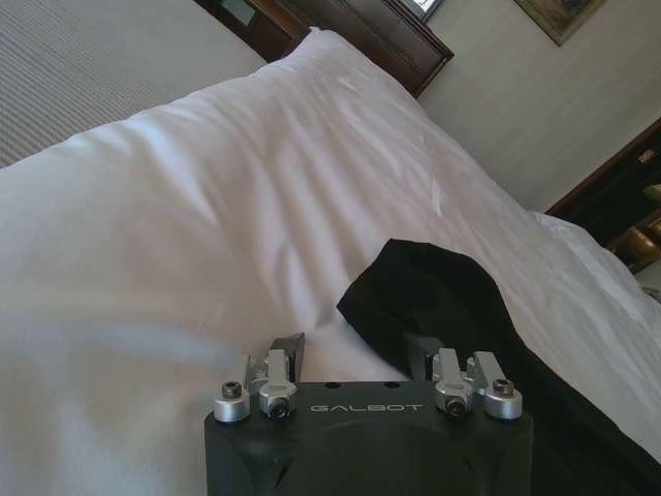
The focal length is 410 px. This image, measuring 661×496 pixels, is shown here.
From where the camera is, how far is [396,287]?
270 millimetres

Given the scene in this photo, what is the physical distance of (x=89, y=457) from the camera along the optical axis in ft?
0.35

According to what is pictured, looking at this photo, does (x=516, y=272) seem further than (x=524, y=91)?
No

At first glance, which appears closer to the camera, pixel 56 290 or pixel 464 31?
pixel 56 290

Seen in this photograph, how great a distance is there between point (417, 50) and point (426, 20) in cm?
46.4

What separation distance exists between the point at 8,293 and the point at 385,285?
0.646ft

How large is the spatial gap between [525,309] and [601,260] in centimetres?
113.3

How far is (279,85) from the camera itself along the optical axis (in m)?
0.50

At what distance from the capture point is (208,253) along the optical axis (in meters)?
0.20

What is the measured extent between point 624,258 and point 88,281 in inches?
107.70

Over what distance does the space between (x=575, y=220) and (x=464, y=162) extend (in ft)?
9.28

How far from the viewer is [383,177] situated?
19.51 inches

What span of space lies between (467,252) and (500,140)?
3.14 metres

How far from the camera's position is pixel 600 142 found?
3.17 m

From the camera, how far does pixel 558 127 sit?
10.358 feet

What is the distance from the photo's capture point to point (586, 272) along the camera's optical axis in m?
1.19

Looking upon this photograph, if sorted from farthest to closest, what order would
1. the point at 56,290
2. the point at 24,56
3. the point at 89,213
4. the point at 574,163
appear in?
the point at 574,163 → the point at 24,56 → the point at 89,213 → the point at 56,290

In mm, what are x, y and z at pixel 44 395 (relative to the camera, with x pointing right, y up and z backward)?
(-79, -39, -111)

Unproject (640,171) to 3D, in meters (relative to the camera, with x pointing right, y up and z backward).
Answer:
(2.330, 0.623, -3.057)

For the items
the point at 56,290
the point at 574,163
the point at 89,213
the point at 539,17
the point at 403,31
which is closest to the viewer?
the point at 56,290

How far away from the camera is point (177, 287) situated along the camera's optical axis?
0.549ft

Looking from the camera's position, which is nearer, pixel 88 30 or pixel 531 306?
pixel 531 306

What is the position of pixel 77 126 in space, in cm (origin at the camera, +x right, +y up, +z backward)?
(-30.1, 15.0, -47.7)
